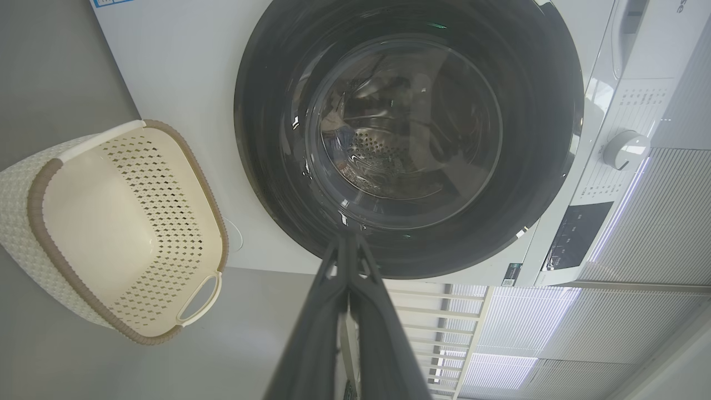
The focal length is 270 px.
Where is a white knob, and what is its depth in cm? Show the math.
Pixel: (624, 150)
Opposite edges: (616, 169), (635, 131)
Apparent span = √((635 − 616)² + (169 − 131)²) = 42 px
True span ≈ 5.7 cm
Distance = focal length × true span ÷ apparent span = 270 × 5.7 ÷ 42 = 36.6 cm
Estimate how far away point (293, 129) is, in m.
0.416
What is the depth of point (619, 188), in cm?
43.0
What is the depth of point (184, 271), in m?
0.505
